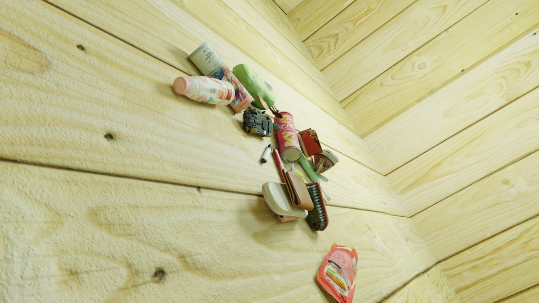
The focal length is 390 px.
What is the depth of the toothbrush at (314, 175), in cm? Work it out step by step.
Edge pixels: (300, 157), (329, 200)
Actual span across the line of sight ≈ 18.5 cm
Apparent span = √((329 - 300)² + (200 - 157)²) = 52 px
Depth = focal length · actual span / apparent span = 390 · 18.5 / 52 = 138.8 cm
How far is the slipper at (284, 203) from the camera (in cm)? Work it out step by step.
Edge pixels: (266, 182), (296, 219)
Actual span across the line of sight ≈ 12.3 cm
Apparent span = √((296 - 266)² + (219 - 182)²) = 48 px
Depth = focal length · actual span / apparent span = 390 · 12.3 / 48 = 99.9 cm
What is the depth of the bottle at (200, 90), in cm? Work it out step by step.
Edge pixels: (173, 83), (234, 95)
Actual span across the line of sight ≈ 15.8 cm
Apparent span = √((234 - 173)² + (95 - 83)²) = 62 px
Depth = focal length · actual span / apparent span = 390 · 15.8 / 62 = 99.4 cm
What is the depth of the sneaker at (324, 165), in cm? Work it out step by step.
Edge pixels: (308, 160), (328, 180)
Actual span across the line of sight ≈ 10.5 cm
Apparent span = √((328 - 308)² + (180 - 160)²) = 28 px
Depth = focal length · actual span / apparent span = 390 · 10.5 / 28 = 146.2 cm
